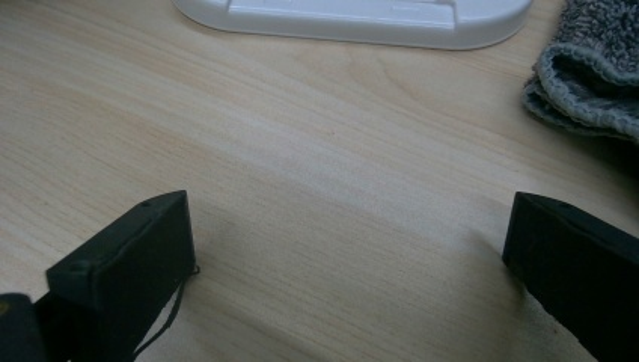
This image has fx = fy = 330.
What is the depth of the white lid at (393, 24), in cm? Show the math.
Physical span ≈ 13.5 cm
Edge pixels: (205, 24), (522, 24)
Span in the image = 522 − 205 = 317 px
Depth = focal length × physical span ÷ span in the image = 330 × 13.5 ÷ 317 = 14.1 cm
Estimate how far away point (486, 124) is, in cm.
12.0
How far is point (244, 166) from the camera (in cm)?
11.3
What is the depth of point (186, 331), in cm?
8.9
